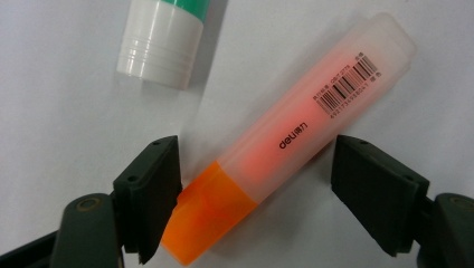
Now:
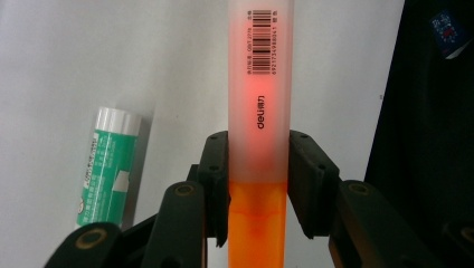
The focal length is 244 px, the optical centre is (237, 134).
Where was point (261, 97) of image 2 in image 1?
moved
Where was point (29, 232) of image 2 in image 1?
[62, 42]
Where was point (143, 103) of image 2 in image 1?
out of view
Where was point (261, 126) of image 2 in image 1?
moved
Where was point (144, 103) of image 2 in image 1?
out of view
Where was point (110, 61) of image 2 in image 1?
out of view
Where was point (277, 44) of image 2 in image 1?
moved
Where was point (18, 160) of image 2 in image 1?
out of view
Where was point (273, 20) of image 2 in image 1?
moved
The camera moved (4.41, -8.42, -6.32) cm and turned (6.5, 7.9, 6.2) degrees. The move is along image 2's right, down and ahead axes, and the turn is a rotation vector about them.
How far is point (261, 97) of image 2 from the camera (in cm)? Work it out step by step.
Match in image 1: it moved, so can't triangulate
Depth ≈ 7.6 cm
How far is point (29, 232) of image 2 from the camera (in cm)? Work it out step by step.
Match in image 1: (62, 42)
Lens distortion: small
Corrected for the turn = (62, 42) rotated by (-6.5, -7.9, -6.2) degrees = (4, 86)
Parallax in y = 86 − 232 = -146 px
Pixels from centre = 86 − 134 = -48 px
Depth = (focal length × move down − pixels from centre × move ahead) / parallax = (244 × (-8.42) − (-48) × (-6.32)) / (-146) = (-2054.48 − 303.36) / (-146) = -2357.84 / (-146) = 16.1 cm
